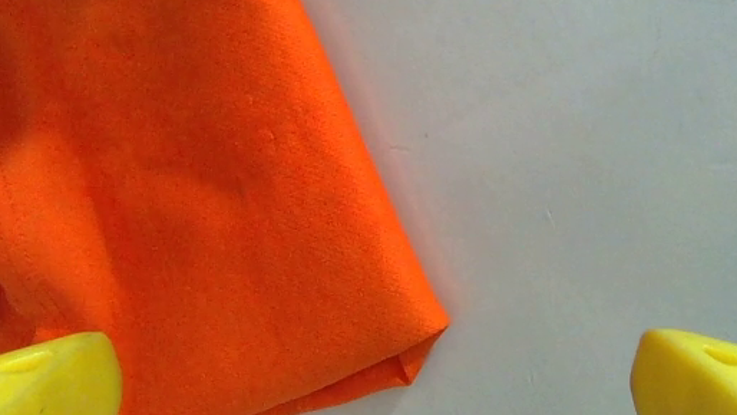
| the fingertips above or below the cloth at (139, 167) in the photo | below |
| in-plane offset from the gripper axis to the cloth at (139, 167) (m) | 0.086 left, then 0.024 down |
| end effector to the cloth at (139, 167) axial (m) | 0.117 |
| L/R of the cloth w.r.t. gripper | left |
